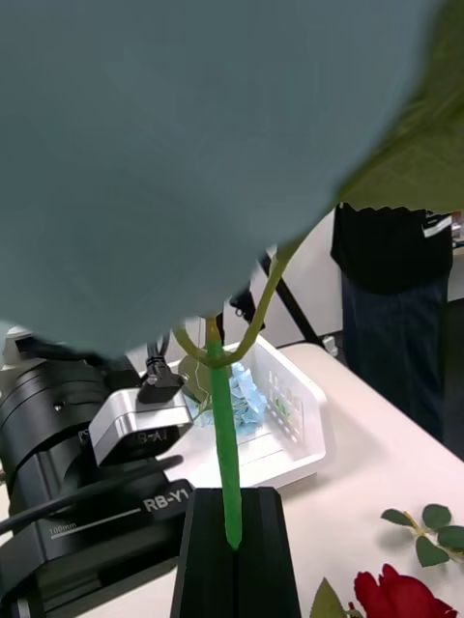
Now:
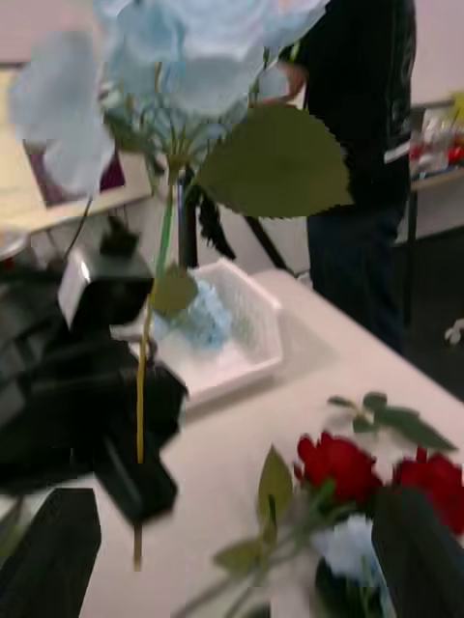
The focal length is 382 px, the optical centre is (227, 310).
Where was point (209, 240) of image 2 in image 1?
[237, 310]
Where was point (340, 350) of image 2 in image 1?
[389, 444]
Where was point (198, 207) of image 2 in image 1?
hidden
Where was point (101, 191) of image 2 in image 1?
hidden
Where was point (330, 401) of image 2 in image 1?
[385, 515]
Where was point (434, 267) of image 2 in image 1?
out of view
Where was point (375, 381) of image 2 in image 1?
[434, 488]
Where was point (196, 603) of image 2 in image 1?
out of view
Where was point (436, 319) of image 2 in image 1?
out of view
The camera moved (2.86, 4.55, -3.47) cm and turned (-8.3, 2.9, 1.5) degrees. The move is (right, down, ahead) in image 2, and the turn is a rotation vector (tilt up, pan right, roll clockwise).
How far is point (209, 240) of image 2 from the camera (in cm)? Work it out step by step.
Same point in image 1: (237, 310)
Lens distortion: small
Without the rotation = (237, 310) rotated by (8.3, -2.9, -1.5) degrees = (217, 254)
Shift in y = 254 − 240 = 14 px
Pixels from centre = 254 − 310 = -56 px
Depth = (focal length × move down − pixels from centre × move ahead) / shift = (382 × 4.55 − (-56) × (-3.47)) / 14 = (1738.1 − 194.32) / 14 = 1543.78 / 14 = 110.3 cm
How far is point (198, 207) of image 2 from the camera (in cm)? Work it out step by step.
Same point in image 1: hidden, so can't triangulate
Estimated depth ≈ 107.6 cm
